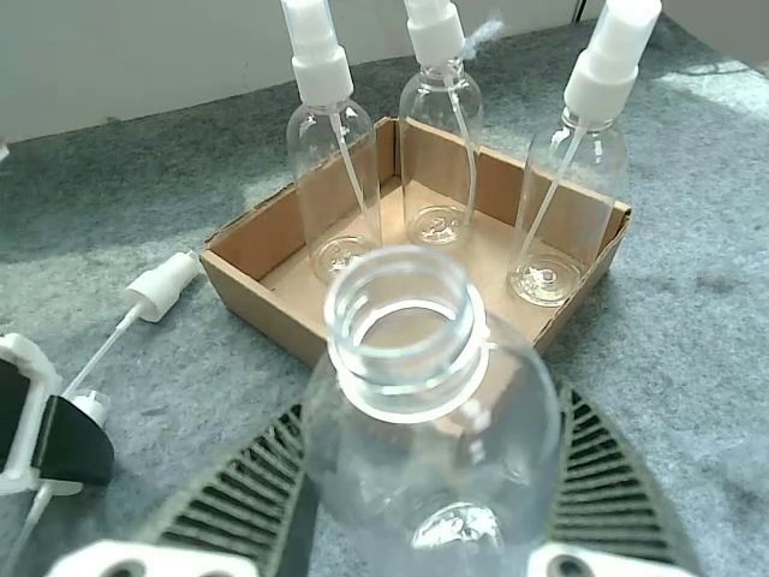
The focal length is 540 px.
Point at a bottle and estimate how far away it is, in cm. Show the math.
Position in the image: (329, 132)
Edge pixels: (287, 142), (375, 135)
Size in the image = √((375 − 287)² + (142 − 135)²) = 88 px
Actual size ≈ 3.9 cm
Depth = focal length × actual size ÷ size in the image = 540 × 3.9 ÷ 88 = 23.9 cm
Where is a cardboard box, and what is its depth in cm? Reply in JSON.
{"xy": [255, 259], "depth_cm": 29.5}
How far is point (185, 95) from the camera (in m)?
0.436
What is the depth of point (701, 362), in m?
0.261
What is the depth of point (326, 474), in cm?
9.9
